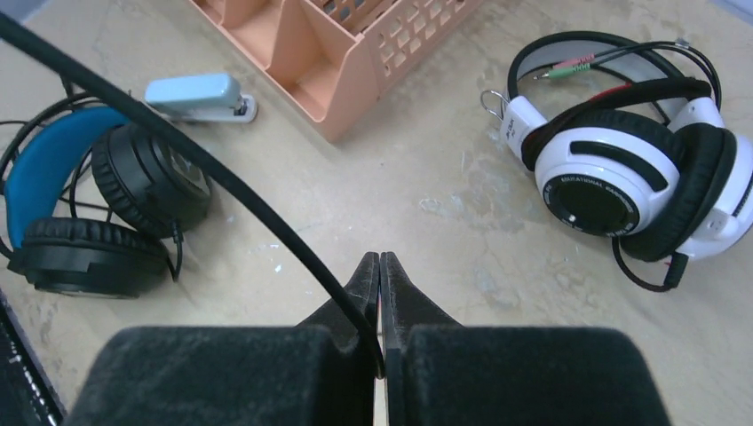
1. Is the white-and-black headset's center x pixel coordinate less than the slim all-black headphones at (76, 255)'s?
no
2. Scanning the image left to right, which of the white-and-black headset or the slim all-black headphones would the arm reach last?
the white-and-black headset
